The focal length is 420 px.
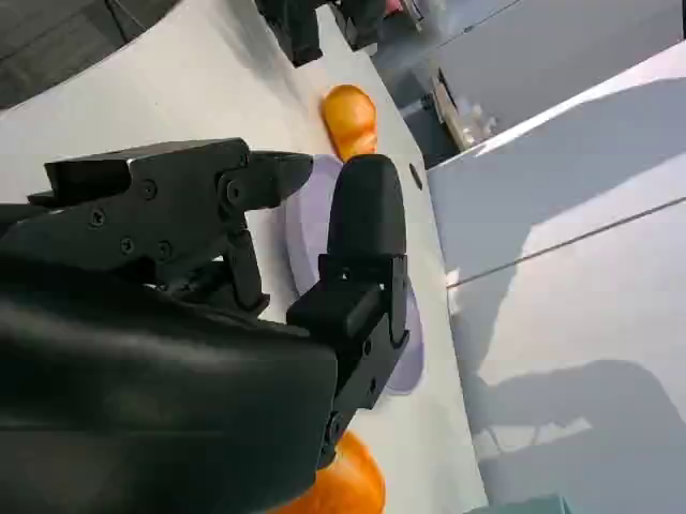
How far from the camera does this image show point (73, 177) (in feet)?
0.243
